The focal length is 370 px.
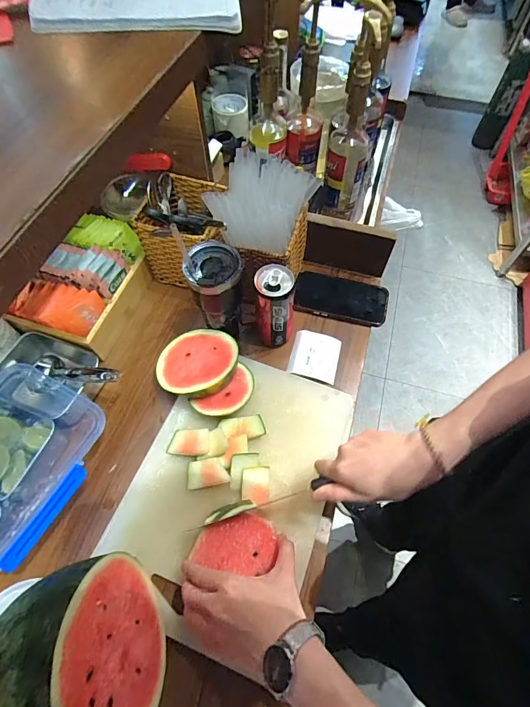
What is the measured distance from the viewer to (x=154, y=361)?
2.004 ft

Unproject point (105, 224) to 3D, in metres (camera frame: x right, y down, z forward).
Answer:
(-0.272, -0.221, 0.623)

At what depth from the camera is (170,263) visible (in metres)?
0.61

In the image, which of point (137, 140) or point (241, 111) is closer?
point (137, 140)

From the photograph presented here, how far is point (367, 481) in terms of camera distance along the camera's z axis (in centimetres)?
37.8

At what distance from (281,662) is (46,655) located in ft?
0.61

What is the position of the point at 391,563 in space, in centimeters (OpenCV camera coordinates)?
(38.8, 63.7, 115.7)

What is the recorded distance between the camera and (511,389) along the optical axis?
341mm

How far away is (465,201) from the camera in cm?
194.9

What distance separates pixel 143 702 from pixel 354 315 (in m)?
0.54

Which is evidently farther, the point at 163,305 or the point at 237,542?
the point at 163,305

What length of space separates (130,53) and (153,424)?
493 mm

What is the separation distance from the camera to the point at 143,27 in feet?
1.35

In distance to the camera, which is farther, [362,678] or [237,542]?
[362,678]

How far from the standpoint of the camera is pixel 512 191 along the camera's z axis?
186.4 cm

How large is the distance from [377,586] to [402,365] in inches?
30.19

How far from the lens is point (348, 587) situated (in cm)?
111.8

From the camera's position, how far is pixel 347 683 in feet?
0.99

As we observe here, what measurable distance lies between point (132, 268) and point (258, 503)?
0.42 metres

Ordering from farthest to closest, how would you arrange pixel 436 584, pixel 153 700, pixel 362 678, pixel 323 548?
pixel 362 678, pixel 323 548, pixel 436 584, pixel 153 700

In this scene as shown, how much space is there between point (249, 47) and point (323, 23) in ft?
1.68

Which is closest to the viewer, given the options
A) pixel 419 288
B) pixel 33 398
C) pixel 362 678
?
pixel 33 398

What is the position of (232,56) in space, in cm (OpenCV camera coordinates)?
(-8.7, -78.4, 92.7)
